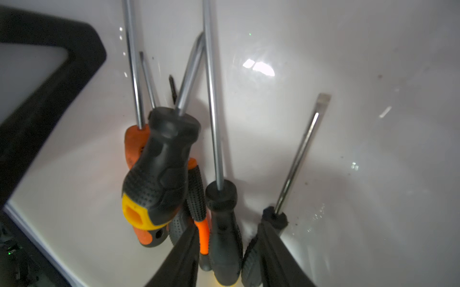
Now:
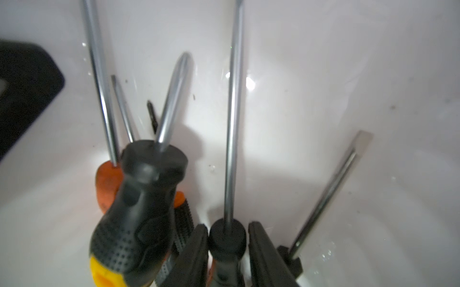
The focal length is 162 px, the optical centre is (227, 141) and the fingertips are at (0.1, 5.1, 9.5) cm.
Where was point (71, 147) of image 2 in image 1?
[107, 116]
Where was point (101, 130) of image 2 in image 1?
[131, 98]
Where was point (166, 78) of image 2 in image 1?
[185, 54]
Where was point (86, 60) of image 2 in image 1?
[122, 39]
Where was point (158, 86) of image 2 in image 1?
[178, 62]
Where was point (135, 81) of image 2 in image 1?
[159, 59]
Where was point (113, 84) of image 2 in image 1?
[141, 60]
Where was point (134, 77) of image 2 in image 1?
[157, 55]
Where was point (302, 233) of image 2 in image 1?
[284, 189]
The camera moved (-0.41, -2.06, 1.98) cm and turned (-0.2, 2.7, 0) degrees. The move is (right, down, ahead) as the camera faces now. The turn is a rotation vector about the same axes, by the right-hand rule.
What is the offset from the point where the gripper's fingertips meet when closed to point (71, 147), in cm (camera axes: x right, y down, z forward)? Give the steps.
Match in image 1: (107, 116)
Lens distortion: small
Without the rotation = (107, 116) rotated by (0.2, -2.7, 0) degrees = (95, 114)
Parallax in y = 114 - 147 = -33 px
Pixels from centre = 114 - 141 = -27 px
Depth = (focal length * move down - pixels from centre * move ahead) / parallax = (162 * (-2.06) - (-27) * 1.98) / (-33) = (-333.72 - (-53.46)) / (-33) = -280.26 / (-33) = 8.5 cm
Right of the camera = (x - centre x) * depth / focal length = (71 - 227) * 8.5 / 162 = -8.2 cm
Down from the camera = (y - centre y) * depth / focal length = (147 - 141) * 8.5 / 162 = 0.3 cm
From the fingertips = (right, down, depth) - fingertips = (-8.2, 0.3, 8.5) - (0.1, 5.1, 9.5) = (-8.3, -4.8, -1.0) cm
Would closing now pinch that exact spot? no
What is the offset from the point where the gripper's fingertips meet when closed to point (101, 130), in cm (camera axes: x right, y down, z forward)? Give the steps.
Match in image 1: (131, 98)
Lens distortion: small, but non-square pixels can throw off triangulation
Depth by eye: about 9.2 cm
Right of the camera = (x - centre x) * depth / focal length = (101 - 227) * 9.2 / 162 = -7.2 cm
Down from the camera = (y - centre y) * depth / focal length = (130 - 141) * 9.2 / 162 = -0.6 cm
From the fingertips = (right, down, depth) - fingertips = (-7.2, -0.6, 9.2) - (0.1, 5.1, 9.5) = (-7.3, -5.7, -0.3) cm
Would closing now pinch that exact spot? no
